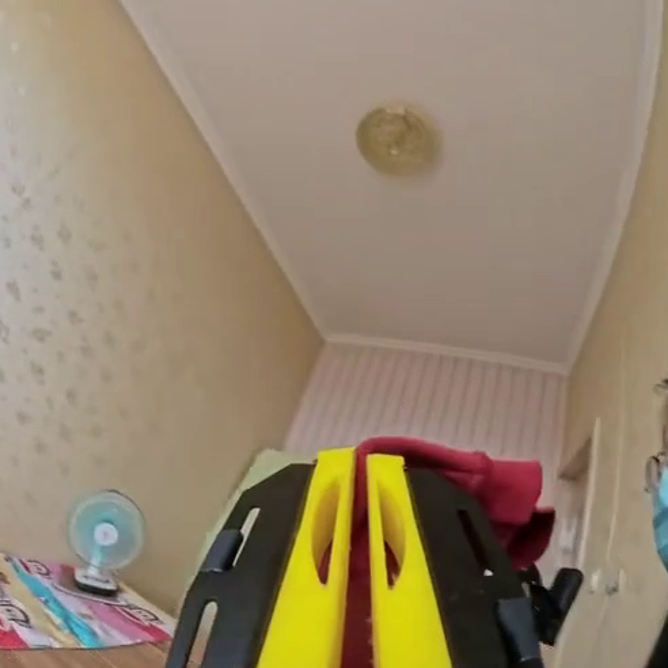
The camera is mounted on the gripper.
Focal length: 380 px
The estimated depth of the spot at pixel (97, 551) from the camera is 54.3 in.
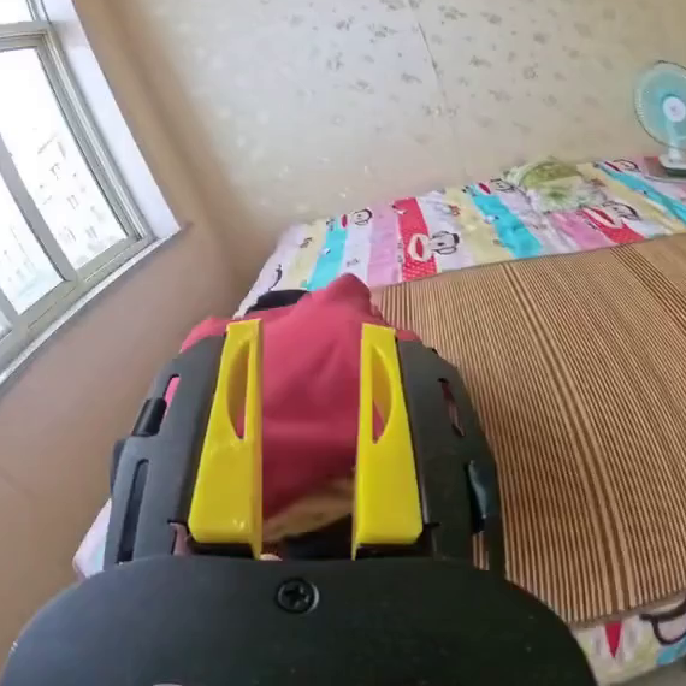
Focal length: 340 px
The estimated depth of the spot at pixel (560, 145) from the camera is 48.7 in.
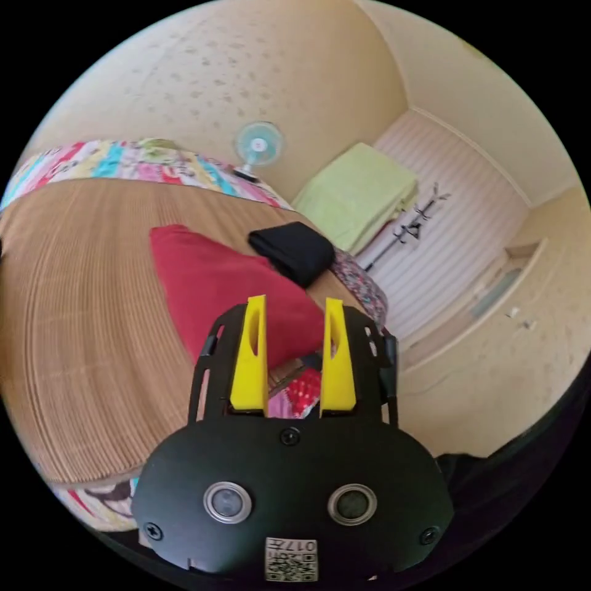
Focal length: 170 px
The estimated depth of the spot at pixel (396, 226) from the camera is 71.5 in.
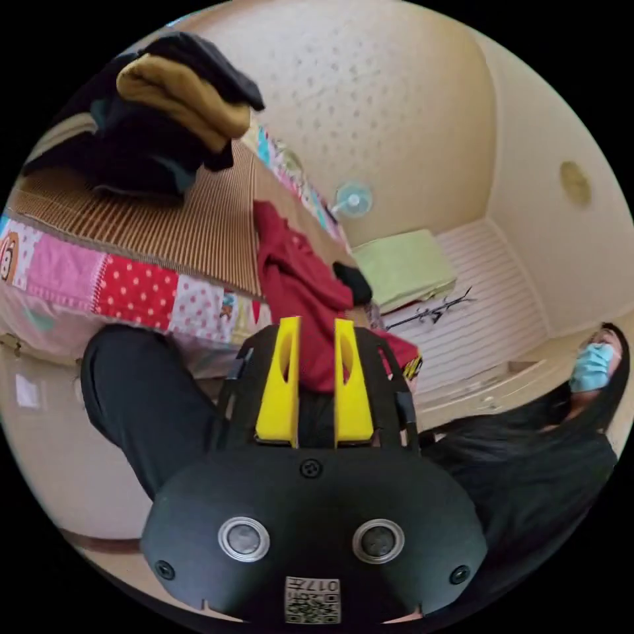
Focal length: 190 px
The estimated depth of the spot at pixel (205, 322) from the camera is 11.3 in.
